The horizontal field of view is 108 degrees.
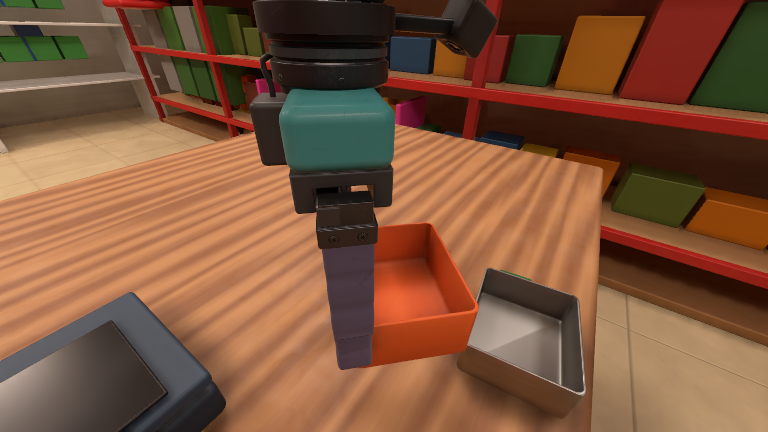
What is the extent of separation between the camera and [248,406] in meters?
0.304

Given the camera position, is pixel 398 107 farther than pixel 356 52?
Yes

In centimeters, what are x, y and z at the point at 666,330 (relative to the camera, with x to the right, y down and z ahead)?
(132.0, 53.5, 131.5)

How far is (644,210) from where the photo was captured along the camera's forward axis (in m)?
1.457

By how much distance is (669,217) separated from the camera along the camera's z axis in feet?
4.634

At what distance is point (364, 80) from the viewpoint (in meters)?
0.139

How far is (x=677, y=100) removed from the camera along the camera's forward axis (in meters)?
1.203

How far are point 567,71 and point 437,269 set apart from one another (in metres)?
1.614

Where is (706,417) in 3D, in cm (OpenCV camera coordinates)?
(116.7, 72.9, 101.8)

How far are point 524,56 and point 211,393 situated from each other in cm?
183.9

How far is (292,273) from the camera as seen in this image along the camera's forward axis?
46.9 centimetres

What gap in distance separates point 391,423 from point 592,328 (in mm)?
310

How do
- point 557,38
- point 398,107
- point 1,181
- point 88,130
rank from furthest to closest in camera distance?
1. point 88,130
2. point 1,181
3. point 398,107
4. point 557,38

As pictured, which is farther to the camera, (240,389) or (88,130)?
(88,130)

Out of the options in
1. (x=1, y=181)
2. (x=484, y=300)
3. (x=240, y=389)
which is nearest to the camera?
(x=240, y=389)

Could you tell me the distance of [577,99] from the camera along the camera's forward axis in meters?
1.242

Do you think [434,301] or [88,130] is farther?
[88,130]

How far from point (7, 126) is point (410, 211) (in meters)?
5.692

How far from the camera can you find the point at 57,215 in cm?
59.1

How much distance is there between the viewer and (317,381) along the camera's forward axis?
1.073 feet

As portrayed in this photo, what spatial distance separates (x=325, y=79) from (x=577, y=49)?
1719 millimetres

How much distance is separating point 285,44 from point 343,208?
82 mm

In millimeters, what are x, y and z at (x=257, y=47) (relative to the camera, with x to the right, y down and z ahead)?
(-1130, -1506, 2514)
